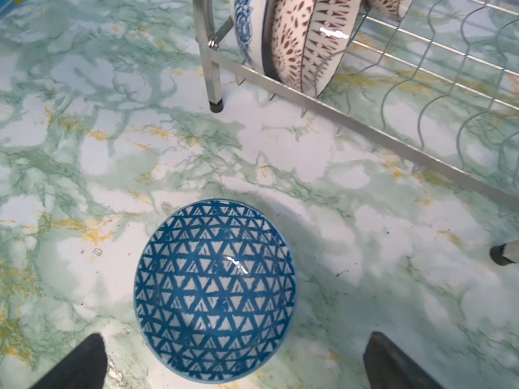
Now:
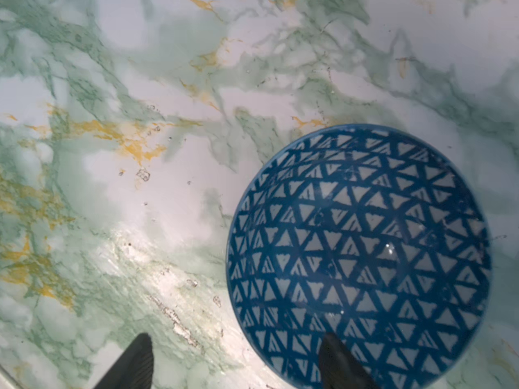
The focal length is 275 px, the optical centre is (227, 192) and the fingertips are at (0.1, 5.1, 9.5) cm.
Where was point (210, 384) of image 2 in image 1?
out of view
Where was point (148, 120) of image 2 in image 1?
[104, 215]
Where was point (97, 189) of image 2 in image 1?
[63, 265]
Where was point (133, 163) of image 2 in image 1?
[91, 245]
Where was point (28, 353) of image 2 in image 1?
out of view
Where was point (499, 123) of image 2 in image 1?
[328, 198]
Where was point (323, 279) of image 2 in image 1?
[195, 312]
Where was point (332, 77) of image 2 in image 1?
[222, 180]
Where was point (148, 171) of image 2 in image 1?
[101, 249]
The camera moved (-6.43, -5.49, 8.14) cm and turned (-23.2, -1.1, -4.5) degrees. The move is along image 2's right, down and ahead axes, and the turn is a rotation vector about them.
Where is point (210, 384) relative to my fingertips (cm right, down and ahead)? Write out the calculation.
Same point in image 1: out of view, so can't triangulate
Estimated depth ≈ 18.2 cm
Right of the camera ≈ -1.2 cm
Down from the camera ≈ 11.9 cm
From the fingertips = (right, down, depth) − fingertips = (-1.2, 11.9, 18.2) − (0.1, 5.1, 9.5) = (-1.3, 6.8, 8.7) cm
Would the fingertips close on that exact spot? no
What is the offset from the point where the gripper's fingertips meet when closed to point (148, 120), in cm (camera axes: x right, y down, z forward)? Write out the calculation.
Same point in image 1: (104, 215)
Lens distortion: small
With the camera's turn undone = (104, 215) rotated by (23.2, 1.1, 4.5) degrees = (107, 90)
Parallax in x = 107 − 148 = -41 px
Pixels from centre = 107 − 227 = -120 px
Depth = (focal length × move right − pixels from centre × move ahead) ÷ parallax = (275 × (-6.43) − (-120) × 8.14) ÷ (-41) = (-1768.25 − (-976.8)) ÷ (-41) = -791.45 ÷ (-41) = 19.3 cm
Right of the camera ≈ -5.6 cm
Down from the camera ≈ -4.7 cm
From the fingertips = (right, down, depth) − fingertips = (-5.6, -4.7, 19.3) − (0.1, 5.1, 9.5) = (-5.7, -9.8, 9.8) cm
Would the fingertips close on that exact spot? no
